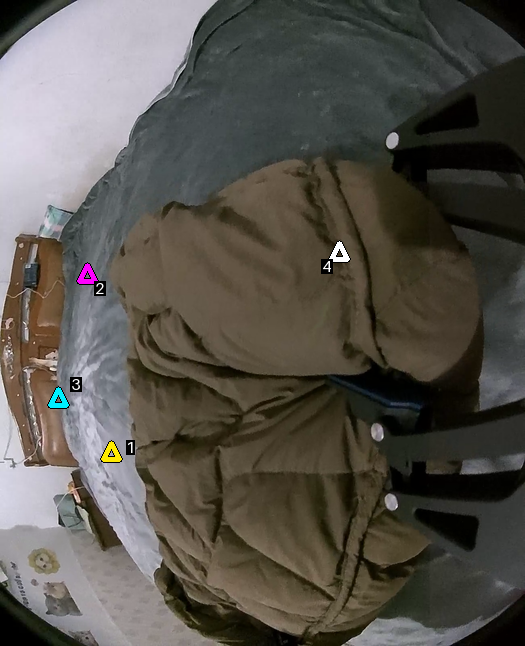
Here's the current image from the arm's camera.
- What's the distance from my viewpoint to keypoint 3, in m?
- 1.138 meters
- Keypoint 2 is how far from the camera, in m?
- 0.824 meters
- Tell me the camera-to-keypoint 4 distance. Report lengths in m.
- 0.073 meters
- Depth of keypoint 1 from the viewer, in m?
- 0.572 meters
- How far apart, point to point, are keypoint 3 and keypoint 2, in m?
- 0.975 meters
